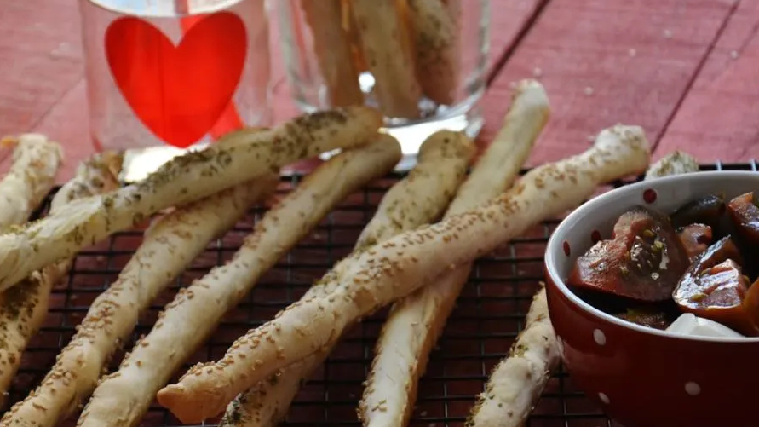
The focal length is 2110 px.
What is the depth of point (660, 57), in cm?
94.4
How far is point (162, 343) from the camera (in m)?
0.716
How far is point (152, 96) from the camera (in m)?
0.858
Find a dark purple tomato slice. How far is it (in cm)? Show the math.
Pixel: (635, 259)
Edge pixels: (569, 283), (681, 242)
Apparent size = √((681 - 569)² + (283 - 242)²) = 119 px
Real size ≈ 3.8 cm
Depth = focal length · real size / apparent size = 2110 · 3.8 / 119 = 67.4 cm
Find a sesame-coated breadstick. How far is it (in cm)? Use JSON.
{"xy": [112, 217], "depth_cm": 77.8}
